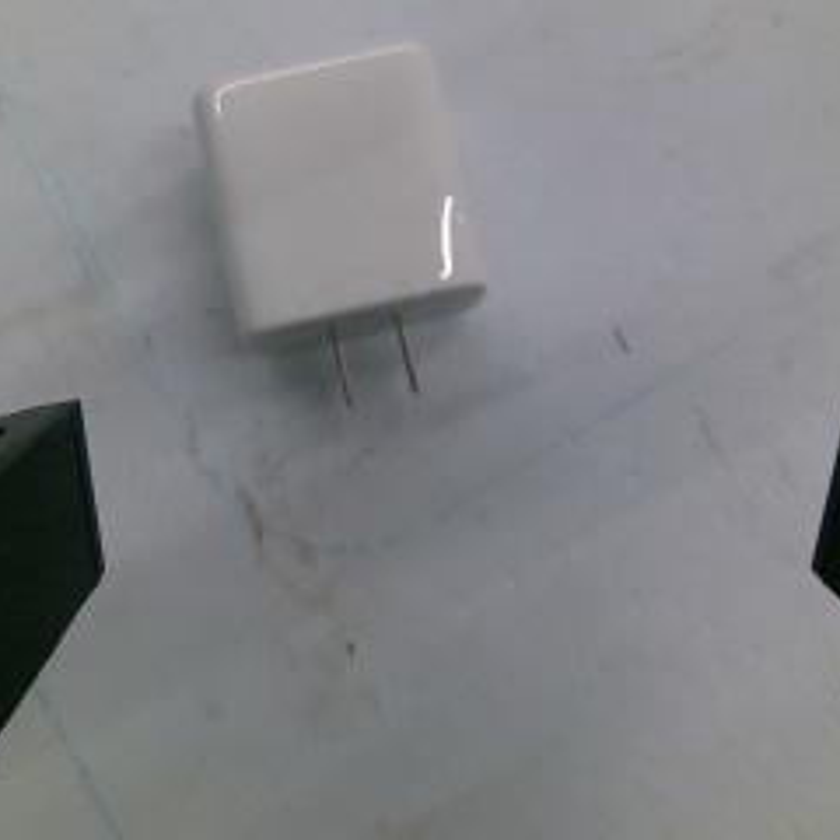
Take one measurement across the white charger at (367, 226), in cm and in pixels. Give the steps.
Actual span ≈ 4.3 cm
Edge pixels: (230, 254), (467, 206)
Span in the image = √((467 − 230)² + (254 − 206)²) = 242 px
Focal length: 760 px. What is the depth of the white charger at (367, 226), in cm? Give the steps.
Distance from the camera = focal length × actual span ÷ span in the image = 760 × 4.3 ÷ 242 = 13.5 cm
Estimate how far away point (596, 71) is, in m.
0.17
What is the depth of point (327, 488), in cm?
15.7
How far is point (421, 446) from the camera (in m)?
0.16
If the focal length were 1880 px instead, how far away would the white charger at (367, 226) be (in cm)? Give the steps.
Distance from the camera = focal length × actual span ÷ span in the image = 1880 × 4.3 ÷ 242 = 33.4 cm
